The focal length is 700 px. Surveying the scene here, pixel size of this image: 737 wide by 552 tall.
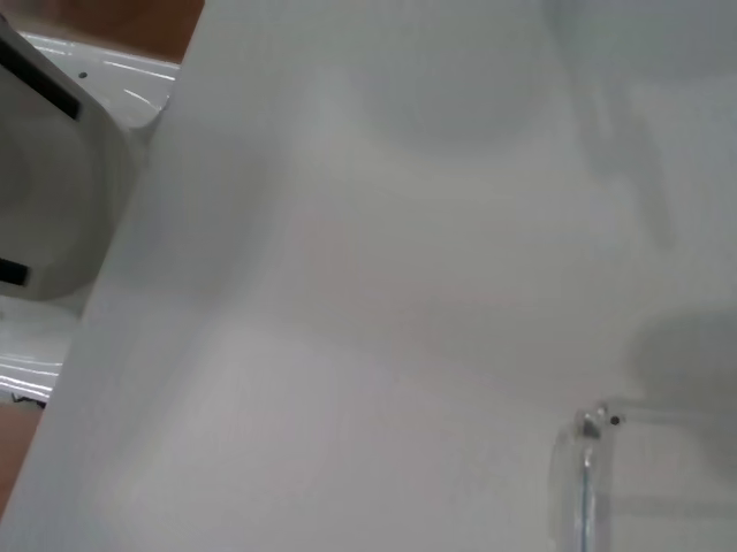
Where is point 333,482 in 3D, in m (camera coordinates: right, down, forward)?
(-0.013, 0.064, 0.218)

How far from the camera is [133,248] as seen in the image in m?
0.236

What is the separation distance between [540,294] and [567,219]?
0.027 m

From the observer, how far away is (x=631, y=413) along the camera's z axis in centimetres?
21.7

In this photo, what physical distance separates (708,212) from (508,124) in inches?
2.80

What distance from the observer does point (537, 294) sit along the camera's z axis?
226 mm

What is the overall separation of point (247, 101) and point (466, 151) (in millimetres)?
78

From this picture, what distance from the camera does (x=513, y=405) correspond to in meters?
0.220

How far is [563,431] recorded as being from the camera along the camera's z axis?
0.712 feet

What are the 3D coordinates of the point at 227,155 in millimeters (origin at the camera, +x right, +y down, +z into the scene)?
(-51, -42, 239)

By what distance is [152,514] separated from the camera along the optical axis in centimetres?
21.9

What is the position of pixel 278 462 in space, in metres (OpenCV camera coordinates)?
(-0.031, 0.058, 0.220)

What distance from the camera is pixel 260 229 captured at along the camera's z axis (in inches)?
9.23

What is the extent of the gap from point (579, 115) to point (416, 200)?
6.2cm

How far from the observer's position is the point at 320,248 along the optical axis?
23.2 cm

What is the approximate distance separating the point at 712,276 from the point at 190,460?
17.7 centimetres

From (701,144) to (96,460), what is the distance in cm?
22.2

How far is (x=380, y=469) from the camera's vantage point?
0.218 meters
